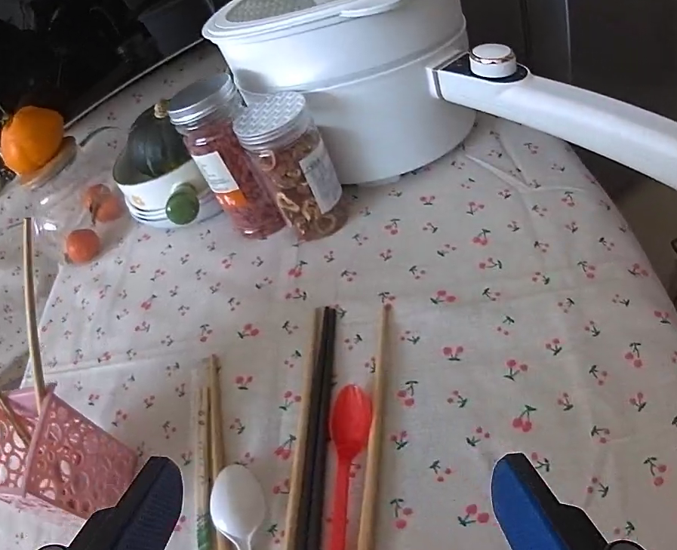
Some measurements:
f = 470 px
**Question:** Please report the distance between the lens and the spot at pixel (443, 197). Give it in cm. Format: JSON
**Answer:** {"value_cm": 39}

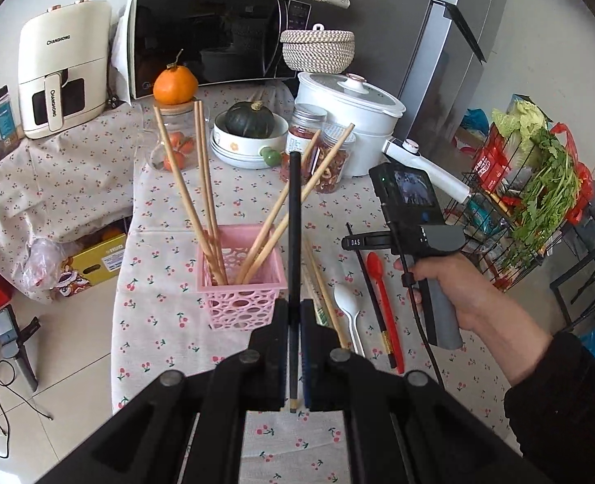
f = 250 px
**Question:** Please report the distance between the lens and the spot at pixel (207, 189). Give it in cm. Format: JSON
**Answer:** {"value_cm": 22}

